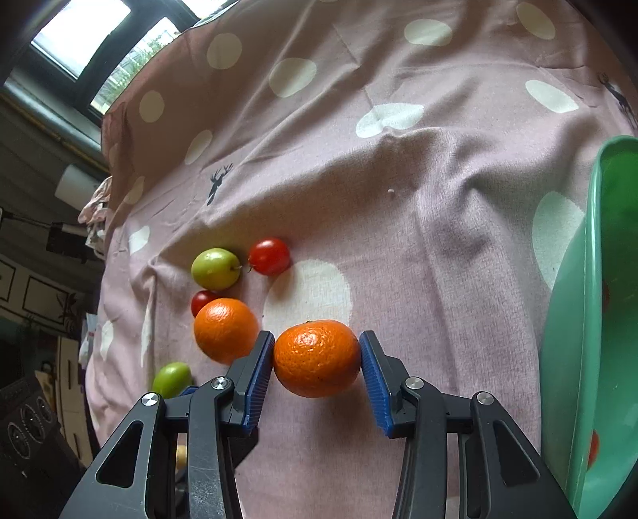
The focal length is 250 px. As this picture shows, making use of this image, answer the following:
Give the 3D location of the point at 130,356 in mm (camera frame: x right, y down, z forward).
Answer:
(-237, 104, 232)

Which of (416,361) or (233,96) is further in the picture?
(233,96)

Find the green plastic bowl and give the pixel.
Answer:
[574, 339]

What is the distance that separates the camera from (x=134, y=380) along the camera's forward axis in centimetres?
20.4

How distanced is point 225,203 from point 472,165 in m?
0.19

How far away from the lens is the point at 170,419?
0.199 ft

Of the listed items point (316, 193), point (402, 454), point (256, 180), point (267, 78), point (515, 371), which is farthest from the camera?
point (267, 78)

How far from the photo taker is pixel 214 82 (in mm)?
290

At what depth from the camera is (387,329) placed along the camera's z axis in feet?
0.43

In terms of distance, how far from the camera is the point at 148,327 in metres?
0.19

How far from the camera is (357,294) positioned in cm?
14.8

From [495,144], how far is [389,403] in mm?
173

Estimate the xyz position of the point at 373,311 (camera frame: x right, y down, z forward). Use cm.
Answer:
(3.2, 2.1, 13.9)

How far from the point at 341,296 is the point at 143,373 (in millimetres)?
199

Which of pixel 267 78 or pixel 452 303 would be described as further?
pixel 267 78

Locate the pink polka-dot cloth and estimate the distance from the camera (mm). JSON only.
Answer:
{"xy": [399, 224], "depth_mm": 143}

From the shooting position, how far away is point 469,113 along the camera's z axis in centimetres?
14.8

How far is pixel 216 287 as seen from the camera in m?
0.18

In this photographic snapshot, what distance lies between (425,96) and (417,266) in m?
0.18
